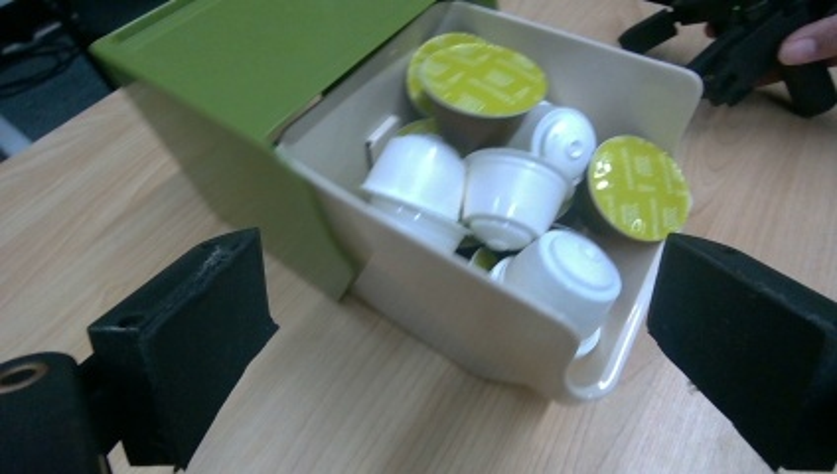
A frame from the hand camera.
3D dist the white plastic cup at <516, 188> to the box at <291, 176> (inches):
3.6
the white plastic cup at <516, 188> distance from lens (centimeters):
17.9
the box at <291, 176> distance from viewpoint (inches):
6.0
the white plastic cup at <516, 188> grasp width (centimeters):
4.1
